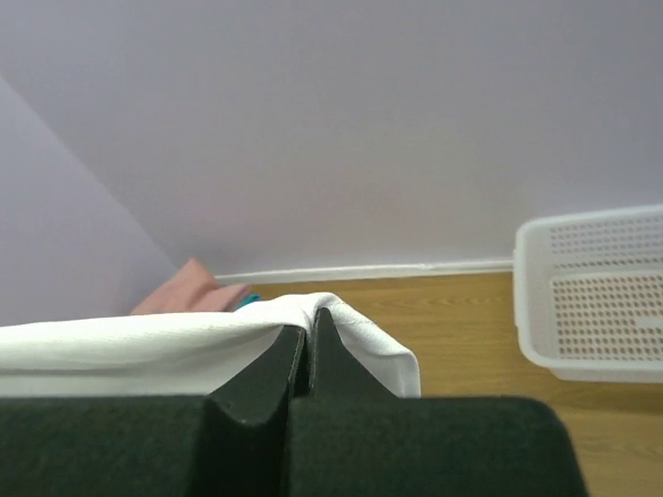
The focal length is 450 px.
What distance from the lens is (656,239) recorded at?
25.73 inches

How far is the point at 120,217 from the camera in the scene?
39.66 inches

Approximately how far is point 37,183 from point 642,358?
1052 millimetres

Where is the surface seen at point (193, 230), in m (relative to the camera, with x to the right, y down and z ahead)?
(-0.312, -0.041, 1.015)

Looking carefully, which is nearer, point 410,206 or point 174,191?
point 410,206

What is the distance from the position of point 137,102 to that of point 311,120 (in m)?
0.32

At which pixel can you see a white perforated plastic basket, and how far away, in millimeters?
[613, 297], 675 millimeters

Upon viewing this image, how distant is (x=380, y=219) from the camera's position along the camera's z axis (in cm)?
83.1

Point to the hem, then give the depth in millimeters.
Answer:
[132,341], 181 millimeters

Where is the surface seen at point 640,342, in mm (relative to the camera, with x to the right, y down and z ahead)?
(429, 130, 614)

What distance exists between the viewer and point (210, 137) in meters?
0.80

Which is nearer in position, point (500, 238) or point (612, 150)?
point (612, 150)

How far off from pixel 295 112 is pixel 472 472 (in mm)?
718

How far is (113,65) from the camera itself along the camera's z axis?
0.73 meters

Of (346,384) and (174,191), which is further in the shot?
(174,191)

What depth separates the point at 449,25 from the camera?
55.1 cm

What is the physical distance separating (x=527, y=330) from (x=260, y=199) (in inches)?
21.04

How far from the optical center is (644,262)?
68.2 centimetres

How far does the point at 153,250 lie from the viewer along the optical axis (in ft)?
3.56
